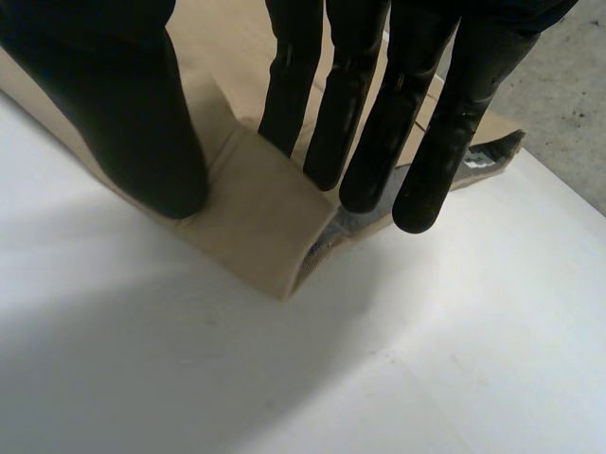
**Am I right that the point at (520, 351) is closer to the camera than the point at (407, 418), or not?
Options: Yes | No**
No

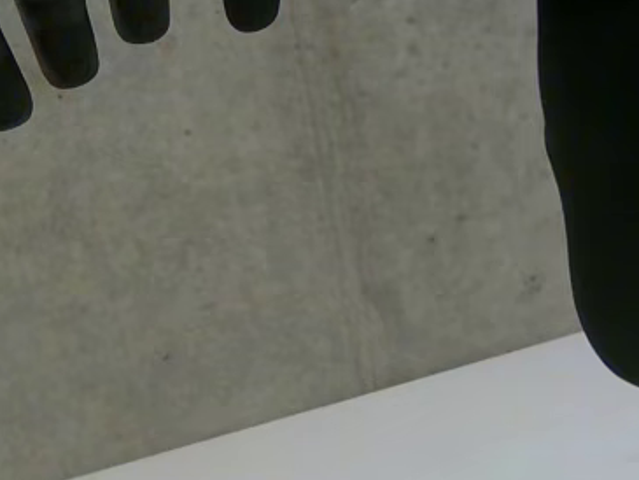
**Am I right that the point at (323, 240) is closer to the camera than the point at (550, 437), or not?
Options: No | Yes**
No

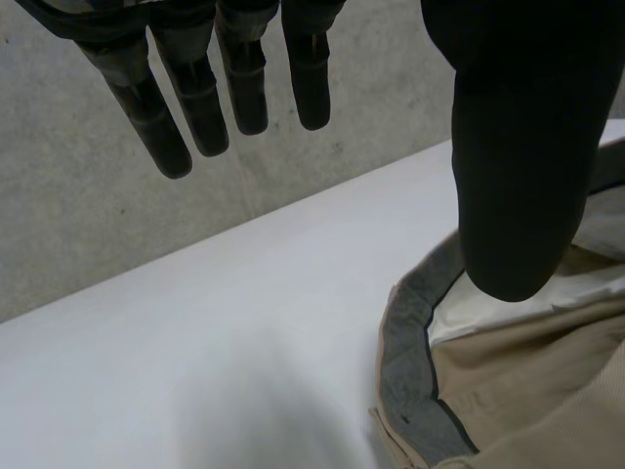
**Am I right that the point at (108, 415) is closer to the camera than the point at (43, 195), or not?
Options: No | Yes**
Yes

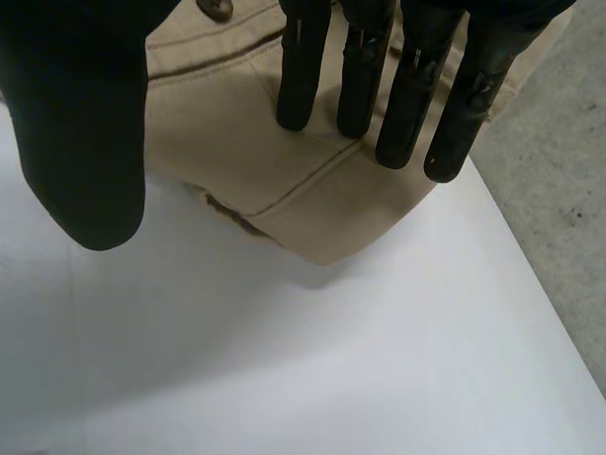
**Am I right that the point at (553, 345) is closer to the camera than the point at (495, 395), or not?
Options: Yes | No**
No

